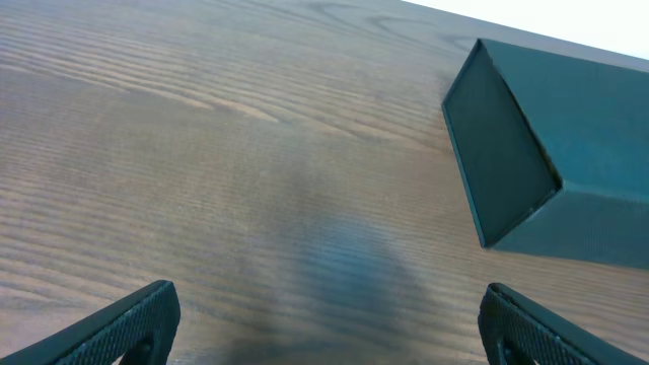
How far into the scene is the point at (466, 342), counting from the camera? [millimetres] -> Close to 212 millimetres.
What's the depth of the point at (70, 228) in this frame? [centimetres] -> I'd say 20.9 centimetres.
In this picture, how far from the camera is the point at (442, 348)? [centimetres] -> The camera is 20.7 centimetres from the point at (442, 348).
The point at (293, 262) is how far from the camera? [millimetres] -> Roughly 224 millimetres from the viewpoint.
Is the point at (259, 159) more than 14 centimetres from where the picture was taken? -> Yes.
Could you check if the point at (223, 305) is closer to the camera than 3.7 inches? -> No.
